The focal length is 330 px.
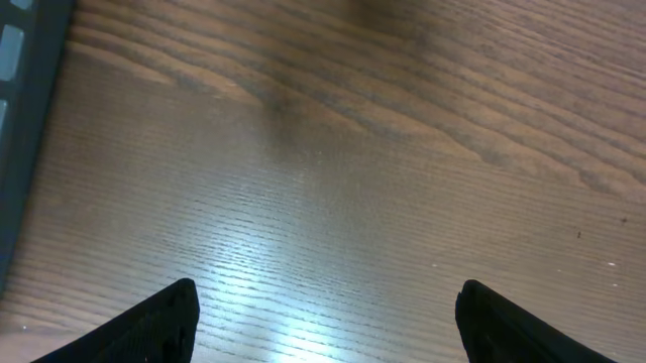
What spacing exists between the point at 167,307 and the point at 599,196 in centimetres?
30.3

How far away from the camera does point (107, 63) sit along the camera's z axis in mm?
211

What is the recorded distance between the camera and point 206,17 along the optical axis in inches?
8.41

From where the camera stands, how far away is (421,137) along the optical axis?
23.4cm

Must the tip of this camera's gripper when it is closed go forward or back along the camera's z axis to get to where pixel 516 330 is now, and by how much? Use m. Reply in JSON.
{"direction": "back", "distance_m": 0.027}

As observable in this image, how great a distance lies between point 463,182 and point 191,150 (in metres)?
0.194

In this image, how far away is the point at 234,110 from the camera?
22.1cm

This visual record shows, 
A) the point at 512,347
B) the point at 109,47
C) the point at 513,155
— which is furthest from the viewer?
the point at 513,155

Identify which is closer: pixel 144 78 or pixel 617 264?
pixel 144 78

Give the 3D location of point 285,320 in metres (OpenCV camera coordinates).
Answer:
(-0.030, 0.101, 0.239)

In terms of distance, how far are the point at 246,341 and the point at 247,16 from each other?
0.227 metres

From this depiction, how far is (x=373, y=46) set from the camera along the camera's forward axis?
22.5cm

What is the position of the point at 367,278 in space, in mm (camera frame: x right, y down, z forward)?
(31, 71, 241)

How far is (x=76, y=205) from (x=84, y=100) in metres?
0.070

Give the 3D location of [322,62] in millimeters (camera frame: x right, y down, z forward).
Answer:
(-2, -82, 223)

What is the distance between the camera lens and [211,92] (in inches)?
8.61

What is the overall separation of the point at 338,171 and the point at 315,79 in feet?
0.215

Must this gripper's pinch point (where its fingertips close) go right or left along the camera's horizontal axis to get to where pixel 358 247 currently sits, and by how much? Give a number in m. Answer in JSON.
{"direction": "right", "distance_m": 0.025}

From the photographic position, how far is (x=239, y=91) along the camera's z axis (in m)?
0.220

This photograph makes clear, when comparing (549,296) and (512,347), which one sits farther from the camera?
(549,296)

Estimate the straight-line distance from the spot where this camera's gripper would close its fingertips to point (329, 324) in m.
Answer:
0.164

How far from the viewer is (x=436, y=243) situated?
0.798ft

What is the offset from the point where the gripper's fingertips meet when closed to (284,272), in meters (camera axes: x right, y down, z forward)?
(-0.029, 0.031, 0.140)

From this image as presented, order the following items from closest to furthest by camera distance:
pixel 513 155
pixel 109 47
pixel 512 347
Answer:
pixel 512 347 → pixel 109 47 → pixel 513 155

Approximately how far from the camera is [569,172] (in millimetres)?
246

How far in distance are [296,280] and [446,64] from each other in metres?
0.188

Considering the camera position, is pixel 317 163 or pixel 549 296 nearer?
pixel 317 163
